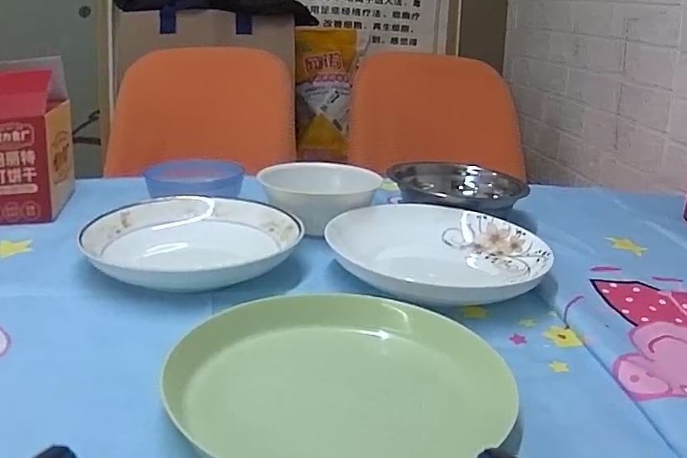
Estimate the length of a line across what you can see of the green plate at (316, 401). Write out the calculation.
True size: about 17.0 cm
Edges: (164, 402), (518, 402)
Size in pixels = 518 - 164 = 354 px
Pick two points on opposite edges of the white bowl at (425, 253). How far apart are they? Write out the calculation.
True size: about 16.8 cm
Edges: (325, 237), (545, 273)
Size in pixels = sqrt((545 - 325)^2 + (273 - 237)^2) = 223 px
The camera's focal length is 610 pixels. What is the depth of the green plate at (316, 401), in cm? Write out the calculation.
Distance = focal length * true size / size in pixels = 610 * 17.0 / 354 = 29.3 cm
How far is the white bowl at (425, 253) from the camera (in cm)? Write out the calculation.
Distance = focal length * true size / size in pixels = 610 * 16.8 / 223 = 46.0 cm
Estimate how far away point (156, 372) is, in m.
0.324
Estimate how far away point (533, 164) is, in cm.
136.1
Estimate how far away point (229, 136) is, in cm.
107.3
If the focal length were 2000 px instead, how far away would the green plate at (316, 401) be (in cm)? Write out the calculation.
Distance = focal length * true size / size in pixels = 2000 * 17.0 / 354 = 96.0 cm
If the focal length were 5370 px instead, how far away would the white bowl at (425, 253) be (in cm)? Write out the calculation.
Distance = focal length * true size / size in pixels = 5370 * 16.8 / 223 = 404.6 cm
